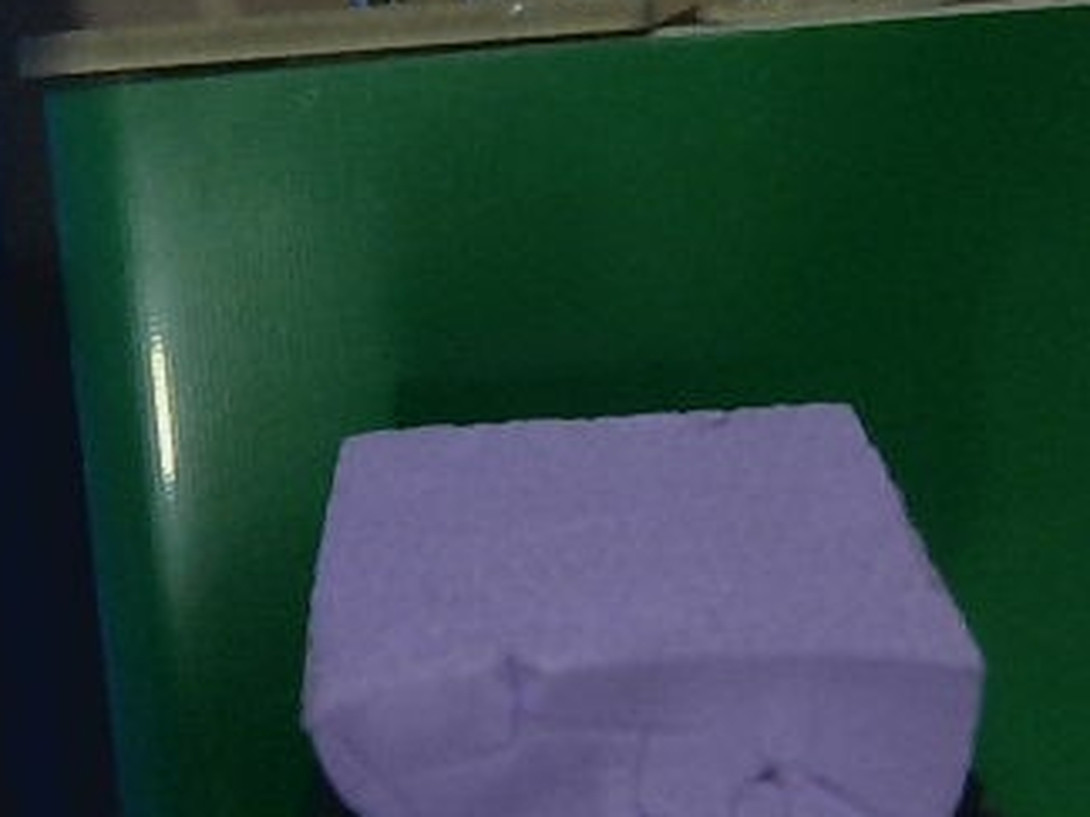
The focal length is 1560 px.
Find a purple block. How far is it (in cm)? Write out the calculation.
Position in the image: (647, 670)
Endpoints: (311, 732), (970, 732)
Span in pixels = 970 - 311 = 659 px
Actual span: about 5.5 cm
Distance from the camera = focal length * actual span / span in pixels = 1560 * 5.5 / 659 = 13.0 cm
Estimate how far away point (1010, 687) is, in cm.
19.7
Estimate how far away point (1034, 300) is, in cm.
19.3
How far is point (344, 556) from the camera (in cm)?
14.9
